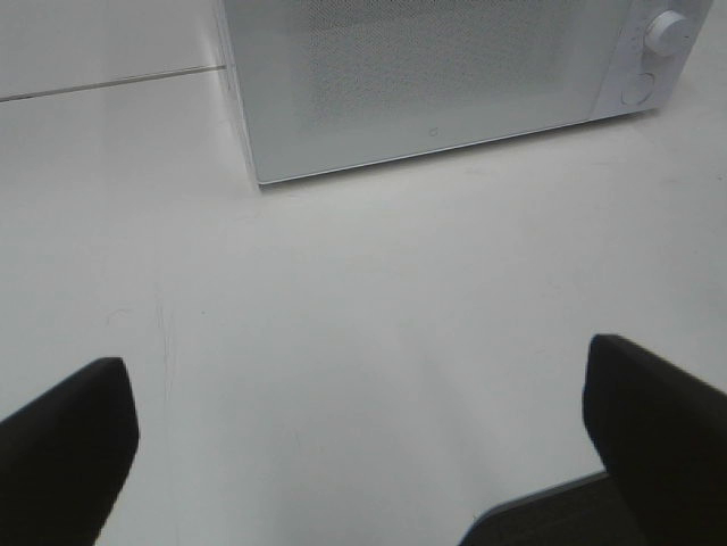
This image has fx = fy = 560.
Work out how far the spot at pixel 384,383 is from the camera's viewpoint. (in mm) Roughly 403 millimetres from the viewpoint.
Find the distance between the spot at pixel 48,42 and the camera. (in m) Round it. Depth: 0.73 metres.
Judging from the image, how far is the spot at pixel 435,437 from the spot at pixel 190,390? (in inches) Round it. Looks like 7 inches.
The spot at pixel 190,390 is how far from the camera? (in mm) Estimated at 401 millimetres.
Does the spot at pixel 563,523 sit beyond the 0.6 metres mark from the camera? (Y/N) N
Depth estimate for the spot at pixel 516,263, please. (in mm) Roughly 480 millimetres from the viewpoint.
